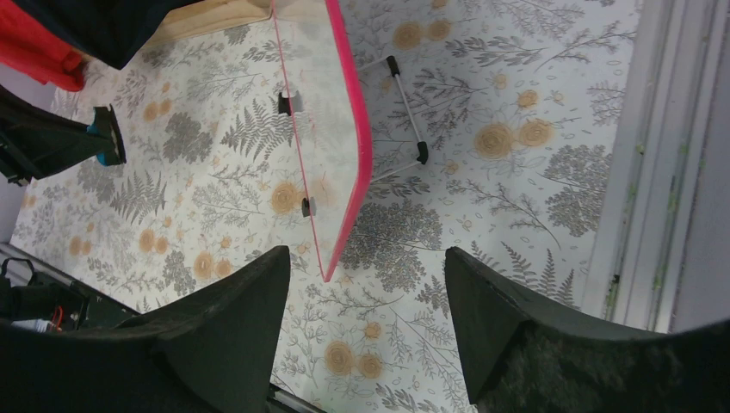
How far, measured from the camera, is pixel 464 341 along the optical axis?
12.0cm

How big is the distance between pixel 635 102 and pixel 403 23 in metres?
0.277

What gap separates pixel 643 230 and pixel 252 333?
0.386 meters

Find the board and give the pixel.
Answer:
(314, 113)

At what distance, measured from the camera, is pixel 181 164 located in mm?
615

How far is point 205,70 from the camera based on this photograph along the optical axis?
62.4 centimetres

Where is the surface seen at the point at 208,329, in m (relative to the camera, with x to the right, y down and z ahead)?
(-0.032, 0.024, 0.075)

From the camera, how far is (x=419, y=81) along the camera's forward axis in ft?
1.473

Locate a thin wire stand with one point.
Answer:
(405,103)

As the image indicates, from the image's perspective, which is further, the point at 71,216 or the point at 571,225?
the point at 71,216

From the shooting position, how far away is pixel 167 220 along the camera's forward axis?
607mm

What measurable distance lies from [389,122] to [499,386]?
398 millimetres

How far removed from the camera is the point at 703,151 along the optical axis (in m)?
0.357

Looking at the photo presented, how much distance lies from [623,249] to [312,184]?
309mm

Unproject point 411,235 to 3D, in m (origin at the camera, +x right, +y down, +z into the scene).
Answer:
(0.049, 0.027, 0.422)

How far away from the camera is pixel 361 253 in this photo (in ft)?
1.461

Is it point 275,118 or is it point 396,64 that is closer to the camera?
point 396,64

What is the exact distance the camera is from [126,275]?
0.630 meters

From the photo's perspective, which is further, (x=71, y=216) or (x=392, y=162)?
(x=71, y=216)
